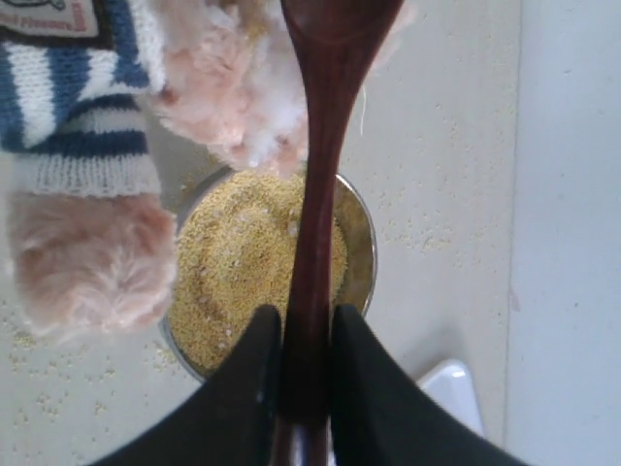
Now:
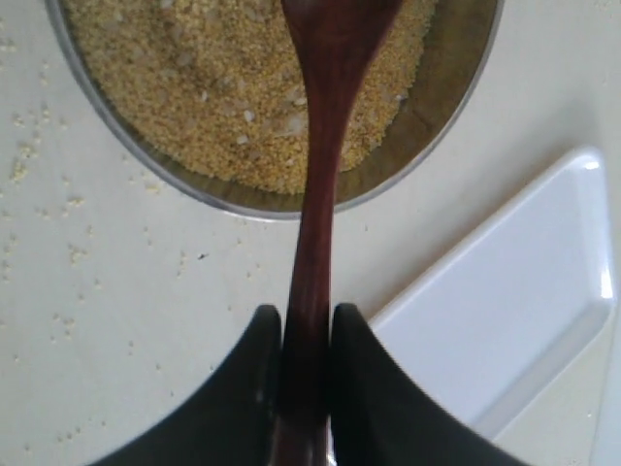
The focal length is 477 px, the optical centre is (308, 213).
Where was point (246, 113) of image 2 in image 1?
[230, 329]
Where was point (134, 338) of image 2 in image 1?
out of view
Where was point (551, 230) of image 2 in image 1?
hidden
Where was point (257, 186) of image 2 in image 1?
hidden
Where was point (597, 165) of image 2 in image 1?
[463, 373]
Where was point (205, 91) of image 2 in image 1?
[209, 316]
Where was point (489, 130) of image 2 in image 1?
[384, 343]
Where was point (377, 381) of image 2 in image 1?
on the gripper
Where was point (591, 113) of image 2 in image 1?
[458, 336]
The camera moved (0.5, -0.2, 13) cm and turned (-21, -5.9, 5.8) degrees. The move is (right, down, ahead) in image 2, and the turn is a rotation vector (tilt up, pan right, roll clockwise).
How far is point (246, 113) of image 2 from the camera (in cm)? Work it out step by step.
Same point in image 1: (230, 329)
Lens distortion: small
With the camera's turn undone = (230, 329) rotated by (21, 5.9, -5.8) degrees = (284, 156)
Shift in y = 156 − 113 = 43 px
Pixels from centre = 156 − 213 = -57 px
Depth = (focal length × move down − pixels from centre × move ahead) ÷ shift = (477 × (-0.2) − (-57) × 13) ÷ 43 = (-95.4 − (-741)) ÷ 43 = 645.6 ÷ 43 = 15.0 cm
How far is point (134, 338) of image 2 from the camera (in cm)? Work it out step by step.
Same point in image 1: out of view, so can't triangulate
Estimated depth ≈ 21.0 cm
